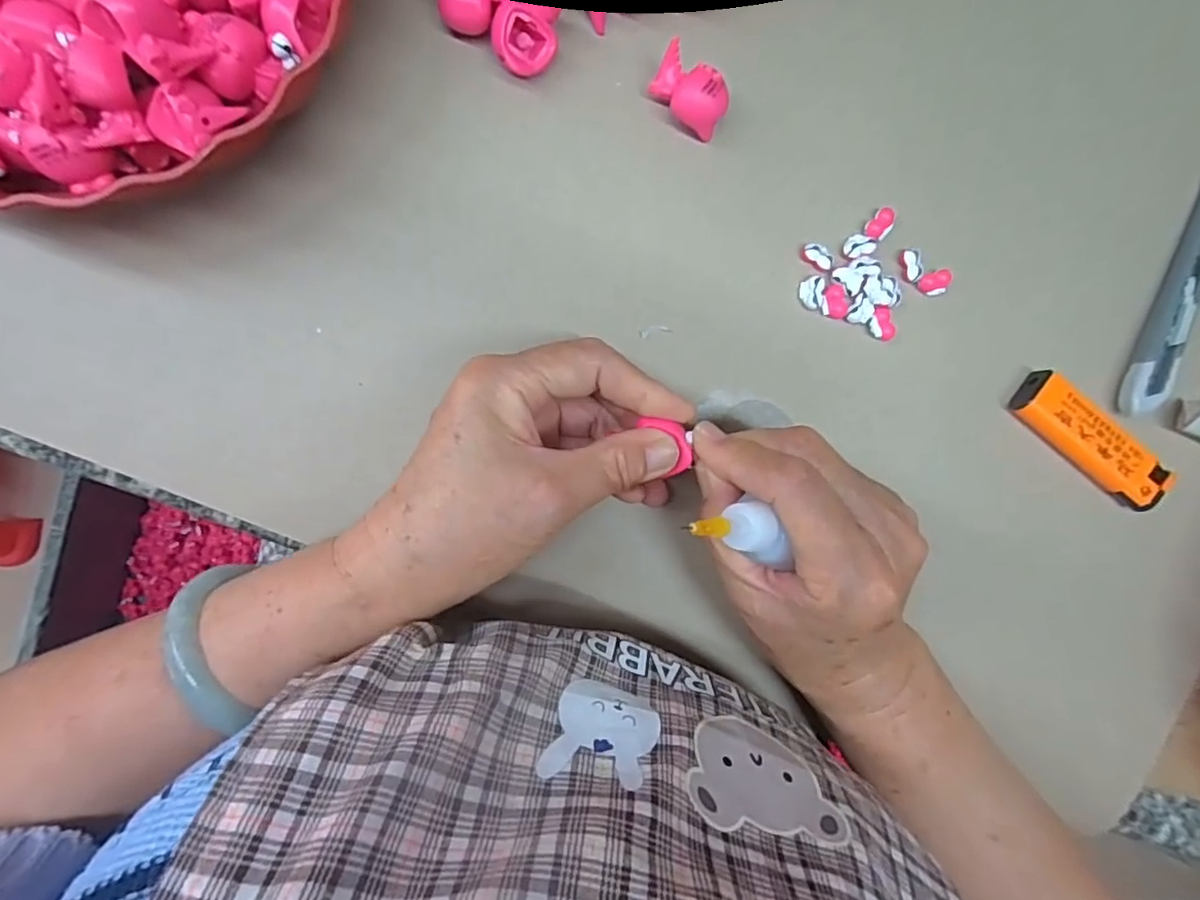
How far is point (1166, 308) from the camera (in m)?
0.27
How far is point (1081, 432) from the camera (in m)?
0.27
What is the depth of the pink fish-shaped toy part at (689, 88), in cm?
24.6
